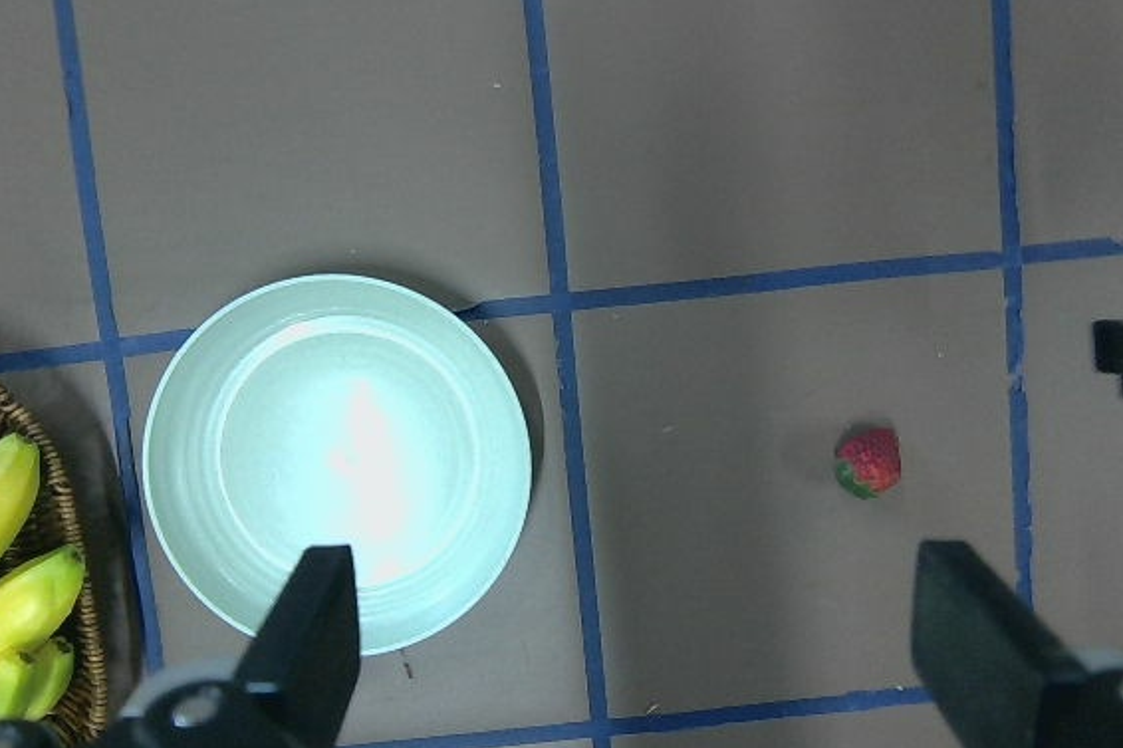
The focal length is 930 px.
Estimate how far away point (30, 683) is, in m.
0.436
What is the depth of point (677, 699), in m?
0.511
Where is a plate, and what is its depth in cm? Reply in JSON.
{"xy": [334, 409], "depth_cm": 48.8}
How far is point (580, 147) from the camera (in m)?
0.480
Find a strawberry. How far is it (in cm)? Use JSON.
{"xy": [866, 461], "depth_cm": 47.1}
